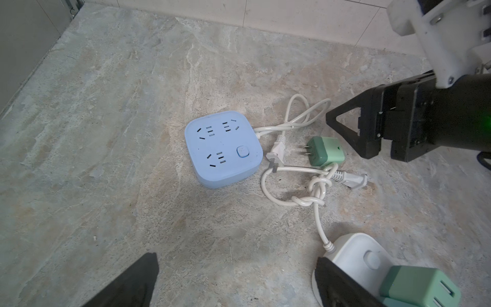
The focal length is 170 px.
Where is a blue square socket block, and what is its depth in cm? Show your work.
Position in the image: (222, 142)
Opposite edges: (213, 114), (235, 182)
Size in the image = √((235 − 213)² + (182 − 114)²) = 71 px
True size ≈ 10.0 cm
Depth = focal length × true size ÷ size in the image = 170 × 10.0 ÷ 71 = 23.9 cm
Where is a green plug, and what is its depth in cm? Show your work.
Position in the image: (324, 149)
Opposite edges: (308, 153), (341, 148)
Size in the image = √((341 − 308)² + (153 − 148)²) = 33 px
True size ≈ 5.0 cm
Depth = focal length × true size ÷ size in the image = 170 × 5.0 ÷ 33 = 25.8 cm
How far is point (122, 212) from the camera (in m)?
0.21
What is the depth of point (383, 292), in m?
0.18
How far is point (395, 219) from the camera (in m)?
0.26
